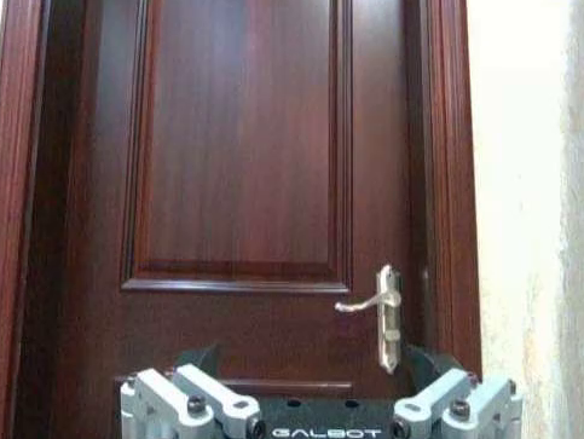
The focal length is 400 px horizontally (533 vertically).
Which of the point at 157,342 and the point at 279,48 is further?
the point at 279,48

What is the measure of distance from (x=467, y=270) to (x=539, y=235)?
13.0cm

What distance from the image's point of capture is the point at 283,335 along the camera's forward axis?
696 mm

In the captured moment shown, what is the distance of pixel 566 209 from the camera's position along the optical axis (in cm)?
62.7

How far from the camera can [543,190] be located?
633 millimetres

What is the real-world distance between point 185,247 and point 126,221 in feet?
0.382

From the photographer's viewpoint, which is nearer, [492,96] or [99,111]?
[492,96]

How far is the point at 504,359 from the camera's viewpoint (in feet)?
1.970

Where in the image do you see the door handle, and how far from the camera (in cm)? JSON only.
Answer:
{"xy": [383, 307], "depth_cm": 69.2}

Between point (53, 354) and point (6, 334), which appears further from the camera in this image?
point (53, 354)

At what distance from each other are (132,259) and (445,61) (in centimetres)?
60.8

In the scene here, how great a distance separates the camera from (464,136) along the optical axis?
0.639 metres

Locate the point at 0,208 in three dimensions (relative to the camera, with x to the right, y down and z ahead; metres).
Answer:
(-0.468, -0.013, 0.630)

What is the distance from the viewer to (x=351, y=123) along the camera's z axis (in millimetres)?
756

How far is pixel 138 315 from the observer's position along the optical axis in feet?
2.300

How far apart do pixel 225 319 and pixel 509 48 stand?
603mm

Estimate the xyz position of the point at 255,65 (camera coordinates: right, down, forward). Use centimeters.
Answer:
(-7.3, -22.7, 77.9)

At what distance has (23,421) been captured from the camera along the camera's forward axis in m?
0.614
